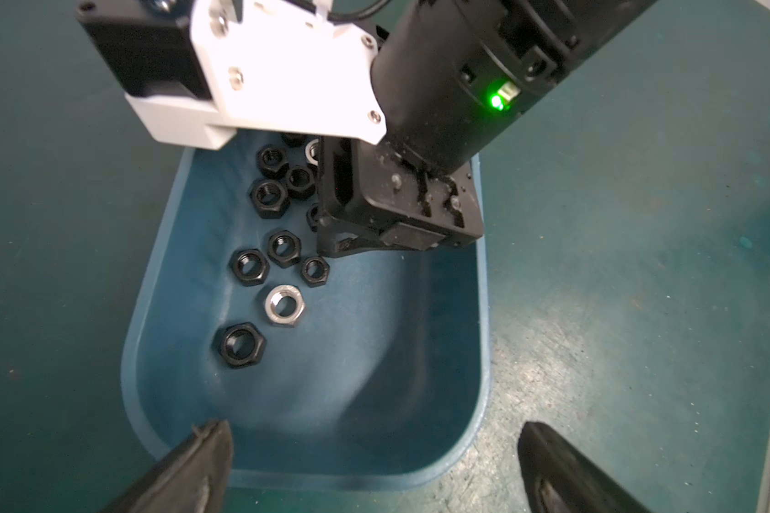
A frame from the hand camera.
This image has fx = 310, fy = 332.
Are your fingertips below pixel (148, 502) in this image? No
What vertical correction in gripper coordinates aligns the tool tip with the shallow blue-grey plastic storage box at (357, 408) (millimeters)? down: 71
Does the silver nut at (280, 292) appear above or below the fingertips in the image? Above
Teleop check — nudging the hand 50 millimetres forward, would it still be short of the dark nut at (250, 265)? Yes
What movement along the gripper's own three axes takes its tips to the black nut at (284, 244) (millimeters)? left: 63, up: 4 and forward: 134
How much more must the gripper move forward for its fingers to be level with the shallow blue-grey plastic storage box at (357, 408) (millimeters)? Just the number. 70
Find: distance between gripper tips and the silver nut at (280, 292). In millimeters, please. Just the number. 123
